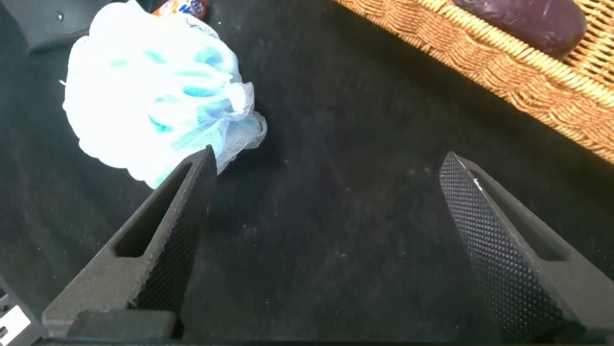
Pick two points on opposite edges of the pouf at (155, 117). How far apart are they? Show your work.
Real size ≈ 12.4 cm
Endpoints: (128, 170), (204, 23)
Size in the image = √((204 - 128)² + (170 - 23)²) = 165 px
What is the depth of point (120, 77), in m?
0.203
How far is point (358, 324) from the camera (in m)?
0.258
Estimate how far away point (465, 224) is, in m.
0.108
